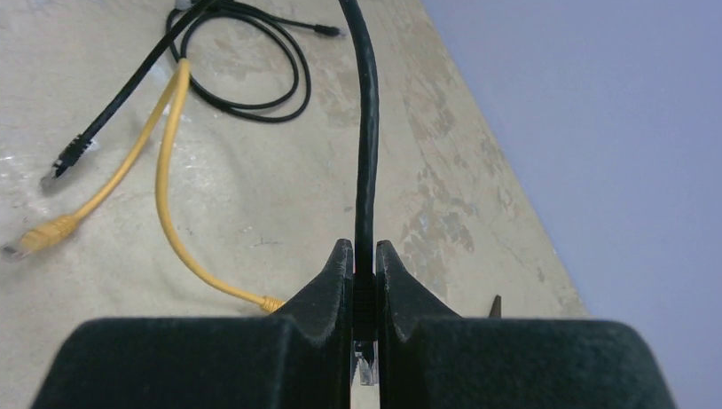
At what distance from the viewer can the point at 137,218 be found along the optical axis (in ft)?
0.981

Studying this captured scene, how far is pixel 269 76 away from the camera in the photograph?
408 mm

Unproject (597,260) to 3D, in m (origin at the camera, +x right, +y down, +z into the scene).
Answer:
(0.367, 0.087, 0.584)

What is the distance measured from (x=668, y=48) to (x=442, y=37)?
308 mm

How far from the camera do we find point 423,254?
454 mm

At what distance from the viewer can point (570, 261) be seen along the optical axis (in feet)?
2.015

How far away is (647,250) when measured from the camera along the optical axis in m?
0.528

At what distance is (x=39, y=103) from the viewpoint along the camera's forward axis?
0.287m

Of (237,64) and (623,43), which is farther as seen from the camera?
(623,43)

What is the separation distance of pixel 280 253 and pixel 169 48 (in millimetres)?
212

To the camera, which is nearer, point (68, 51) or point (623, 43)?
point (68, 51)

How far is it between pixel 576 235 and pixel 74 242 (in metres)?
0.627

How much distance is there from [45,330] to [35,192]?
9.4 cm

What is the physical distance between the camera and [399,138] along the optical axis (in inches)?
19.38

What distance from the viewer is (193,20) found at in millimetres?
375

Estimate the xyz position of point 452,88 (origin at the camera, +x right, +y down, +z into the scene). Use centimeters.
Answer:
(14.3, -18.0, 59.6)

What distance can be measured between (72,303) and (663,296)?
68.8 cm

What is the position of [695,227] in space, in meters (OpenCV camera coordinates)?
(0.432, 0.030, 0.480)

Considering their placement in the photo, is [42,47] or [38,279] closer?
[38,279]

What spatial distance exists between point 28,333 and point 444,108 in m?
0.516

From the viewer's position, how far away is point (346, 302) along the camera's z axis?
94 millimetres

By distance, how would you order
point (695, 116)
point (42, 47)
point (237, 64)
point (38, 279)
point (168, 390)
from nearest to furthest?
point (168, 390) → point (38, 279) → point (42, 47) → point (237, 64) → point (695, 116)

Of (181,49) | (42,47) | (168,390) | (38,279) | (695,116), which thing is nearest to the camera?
(168,390)
